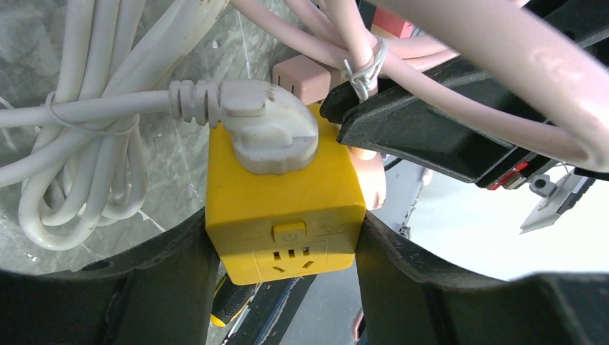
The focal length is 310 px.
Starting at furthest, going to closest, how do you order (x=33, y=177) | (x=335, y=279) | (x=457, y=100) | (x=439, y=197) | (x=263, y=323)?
(x=439, y=197)
(x=335, y=279)
(x=263, y=323)
(x=33, y=177)
(x=457, y=100)

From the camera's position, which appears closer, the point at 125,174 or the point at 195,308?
the point at 195,308

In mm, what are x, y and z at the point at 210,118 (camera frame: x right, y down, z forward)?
(-31, -19, 102)

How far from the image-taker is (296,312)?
42.9 cm

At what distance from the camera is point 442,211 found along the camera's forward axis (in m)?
1.655

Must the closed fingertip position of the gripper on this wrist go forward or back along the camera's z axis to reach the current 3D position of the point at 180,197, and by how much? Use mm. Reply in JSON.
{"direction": "forward", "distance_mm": 76}

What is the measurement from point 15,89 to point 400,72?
16.4 centimetres

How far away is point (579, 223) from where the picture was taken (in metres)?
1.234

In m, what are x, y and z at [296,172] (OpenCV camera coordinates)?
(-0.003, -0.001, 0.119)

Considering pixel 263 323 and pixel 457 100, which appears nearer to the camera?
pixel 457 100

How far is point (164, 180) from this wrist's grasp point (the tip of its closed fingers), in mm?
109

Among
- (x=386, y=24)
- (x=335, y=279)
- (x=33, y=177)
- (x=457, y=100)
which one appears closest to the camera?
(x=457, y=100)

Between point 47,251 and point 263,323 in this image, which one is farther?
point 263,323

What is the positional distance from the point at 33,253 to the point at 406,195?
800 millimetres

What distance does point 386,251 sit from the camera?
0.092m

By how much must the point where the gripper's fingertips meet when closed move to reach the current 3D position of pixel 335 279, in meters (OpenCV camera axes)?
(0.061, 0.162, 0.382)

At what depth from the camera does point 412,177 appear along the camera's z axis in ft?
2.764

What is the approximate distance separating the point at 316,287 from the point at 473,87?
40.5 cm

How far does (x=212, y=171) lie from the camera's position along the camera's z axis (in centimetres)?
12.1

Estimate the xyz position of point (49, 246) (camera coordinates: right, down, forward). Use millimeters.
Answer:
(-126, 36, 152)

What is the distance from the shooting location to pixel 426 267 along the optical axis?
0.255 ft

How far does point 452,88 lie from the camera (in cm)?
11.4

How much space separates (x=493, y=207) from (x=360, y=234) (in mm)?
1560

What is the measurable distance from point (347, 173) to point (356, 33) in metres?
0.049

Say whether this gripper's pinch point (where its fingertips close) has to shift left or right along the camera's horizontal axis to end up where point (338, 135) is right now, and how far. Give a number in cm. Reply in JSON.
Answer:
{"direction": "right", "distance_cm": 1.9}

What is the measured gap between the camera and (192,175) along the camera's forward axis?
230 millimetres

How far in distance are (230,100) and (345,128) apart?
42mm
